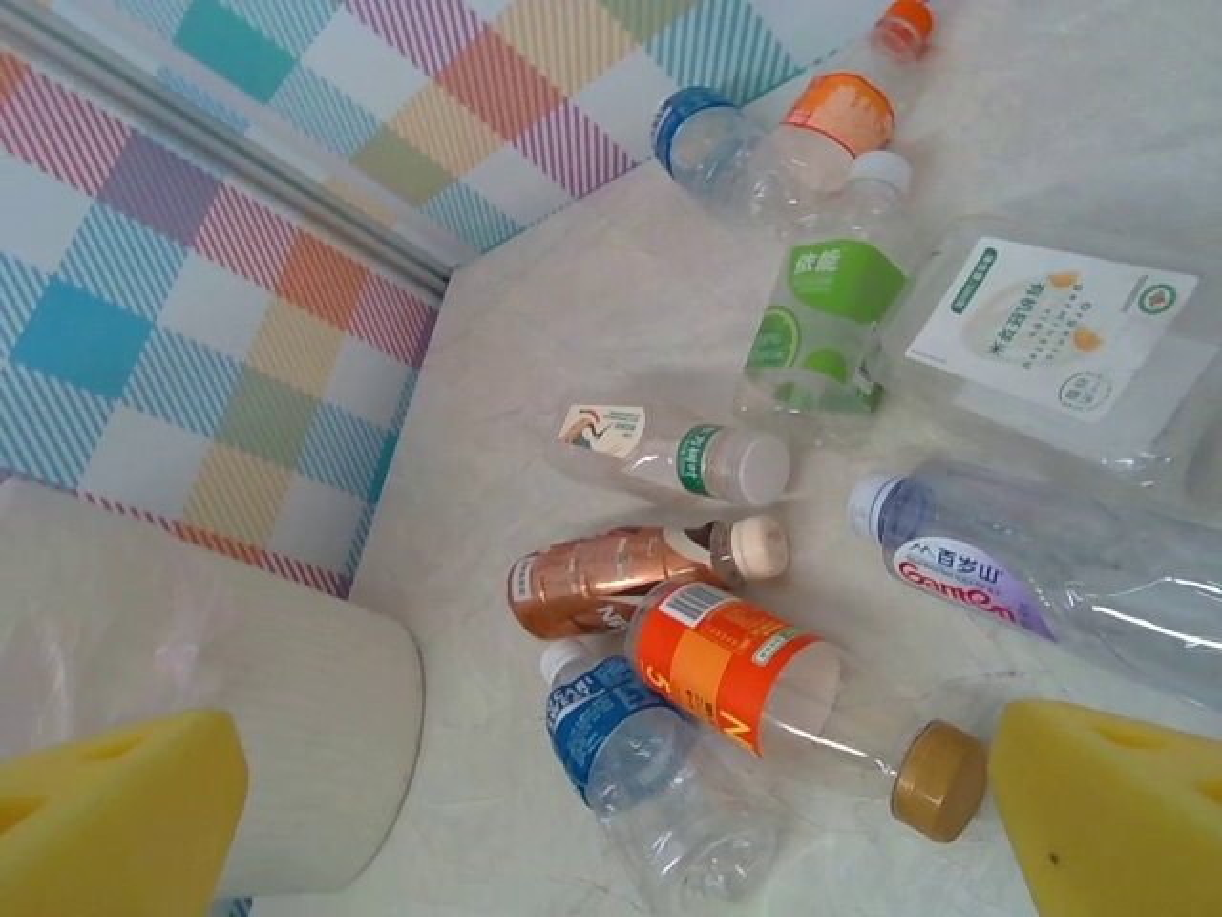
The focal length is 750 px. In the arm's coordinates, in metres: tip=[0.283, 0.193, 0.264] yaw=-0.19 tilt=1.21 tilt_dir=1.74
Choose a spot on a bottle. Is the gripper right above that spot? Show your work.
Bottle: at (749, 673)
Spot straight below the gripper: (1153, 887)
Offset right in the picture: about -0.105 m
Offset up in the picture: about 0.083 m
Picture right, in the arm's axes = (cos(yaw), sin(yaw)) = (cos(-0.19), sin(-0.19)) = (0.982, -0.189)
Picture up, in the arm's axes = (-sin(yaw), cos(yaw)) = (0.189, 0.982)
Move = offset right * picture right + offset up * picture up = -0.105 * (0.982, -0.189) + 0.083 * (0.189, 0.982) = (-0.087, 0.101) m
New position = tip + move = (0.283, 0.193) + (-0.087, 0.101) = (0.196, 0.294) m
Length of the move = sqrt((-0.087)^2 + 0.101^2) = 0.133 m
Lined up (within 0.02 m)? 0.133 >= 0.02, so no
